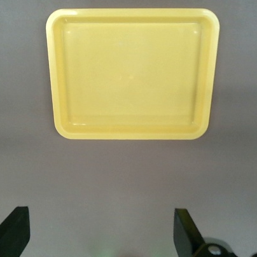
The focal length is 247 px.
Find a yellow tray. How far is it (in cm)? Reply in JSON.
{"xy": [132, 135], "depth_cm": 54.5}
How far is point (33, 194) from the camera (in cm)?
62.5
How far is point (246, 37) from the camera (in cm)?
49.3
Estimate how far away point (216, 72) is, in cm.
51.8
